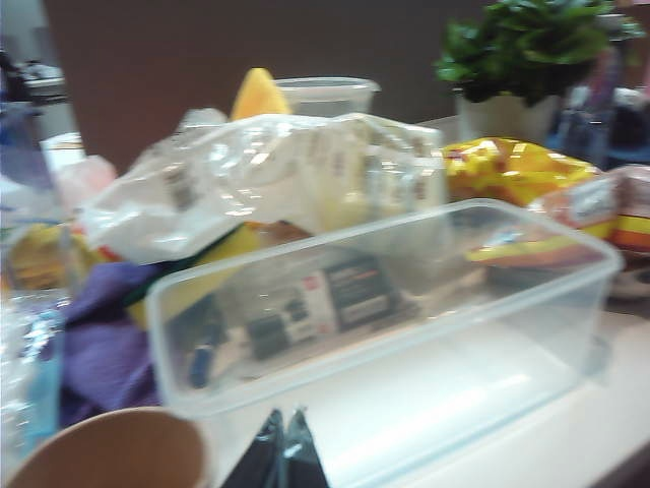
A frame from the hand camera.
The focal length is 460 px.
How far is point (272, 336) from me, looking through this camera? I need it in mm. 376mm.
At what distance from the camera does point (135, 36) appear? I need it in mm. 643mm.
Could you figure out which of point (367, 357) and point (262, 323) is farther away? Point (262, 323).
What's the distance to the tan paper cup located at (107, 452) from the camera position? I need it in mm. 199mm.
